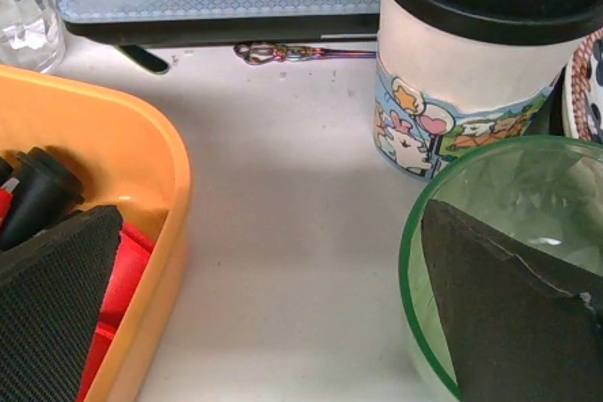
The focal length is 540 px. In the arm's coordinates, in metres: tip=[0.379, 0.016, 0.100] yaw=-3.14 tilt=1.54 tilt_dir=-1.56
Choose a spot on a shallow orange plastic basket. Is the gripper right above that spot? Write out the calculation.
Shallow orange plastic basket: pixel (128, 154)
Going straight down, the gripper lands at: (268, 335)
Error right in the picture ≈ -0.061 m
Error up in the picture ≈ 0.069 m
Picture right, in the arm's axes = (cos(yaw), sin(yaw)) = (cos(-3.14), sin(-3.14)) = (-1.000, -0.002)
Picture up, in the arm's axes = (-sin(yaw), cos(yaw)) = (0.002, -1.000)
Move = error right × picture right + error up × picture up = -0.061 × (-1.000, -0.002) + 0.069 × (0.002, -1.000) = (0.061, -0.069) m
Goal = tip + move = (0.379, 0.016) + (0.061, -0.069) = (0.440, -0.053) m
Distance to move = √(0.061² + (-0.069)²) = 0.092 m
Lined up (within 0.02 m)? 0.092 ≥ 0.02, so no
